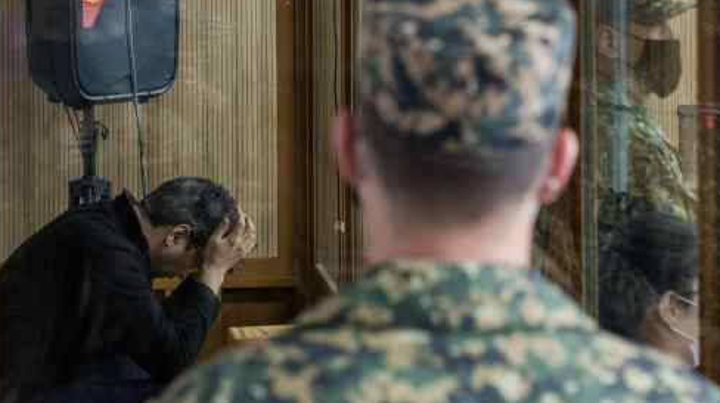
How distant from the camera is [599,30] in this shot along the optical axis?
231 centimetres

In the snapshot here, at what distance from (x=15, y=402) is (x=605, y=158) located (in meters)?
1.24

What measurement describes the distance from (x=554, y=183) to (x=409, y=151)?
0.50 ft

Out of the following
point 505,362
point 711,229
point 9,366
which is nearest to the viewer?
point 505,362

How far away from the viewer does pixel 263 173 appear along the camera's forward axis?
2740 millimetres

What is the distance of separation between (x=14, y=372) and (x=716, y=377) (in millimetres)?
1337

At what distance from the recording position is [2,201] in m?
2.64

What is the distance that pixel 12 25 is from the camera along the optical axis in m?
2.62

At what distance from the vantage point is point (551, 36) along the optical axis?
3.61ft

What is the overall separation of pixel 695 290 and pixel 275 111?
3.05 feet

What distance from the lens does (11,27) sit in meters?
2.62

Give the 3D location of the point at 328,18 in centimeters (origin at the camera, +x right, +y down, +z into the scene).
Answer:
(-6, -37, 276)

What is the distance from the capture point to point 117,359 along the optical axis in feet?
8.75

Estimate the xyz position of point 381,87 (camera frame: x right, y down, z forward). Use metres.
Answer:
(0.02, -0.09, 1.10)

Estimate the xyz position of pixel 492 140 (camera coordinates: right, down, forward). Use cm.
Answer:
(10, -5, 109)

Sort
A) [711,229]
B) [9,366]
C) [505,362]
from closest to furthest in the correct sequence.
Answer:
1. [505,362]
2. [711,229]
3. [9,366]

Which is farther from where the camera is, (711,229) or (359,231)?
(359,231)

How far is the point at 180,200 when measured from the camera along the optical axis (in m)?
2.72

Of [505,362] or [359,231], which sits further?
[359,231]

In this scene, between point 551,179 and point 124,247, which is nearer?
point 551,179

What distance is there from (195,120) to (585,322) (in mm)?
1703

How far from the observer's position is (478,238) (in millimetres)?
1103

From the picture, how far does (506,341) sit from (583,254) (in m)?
1.31
